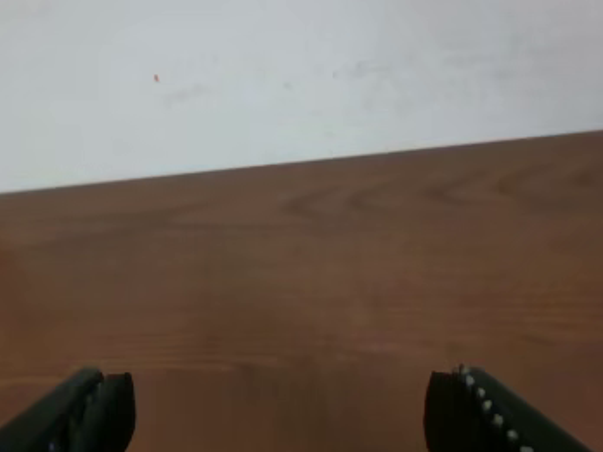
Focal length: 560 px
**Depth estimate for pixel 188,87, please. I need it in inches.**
30.4 inches.

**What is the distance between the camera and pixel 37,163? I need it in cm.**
84.9 centimeters.

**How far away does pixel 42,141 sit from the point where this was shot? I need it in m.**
0.822 meters.

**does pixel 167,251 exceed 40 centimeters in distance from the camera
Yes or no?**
Yes.

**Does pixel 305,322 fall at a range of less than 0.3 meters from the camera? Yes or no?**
No.

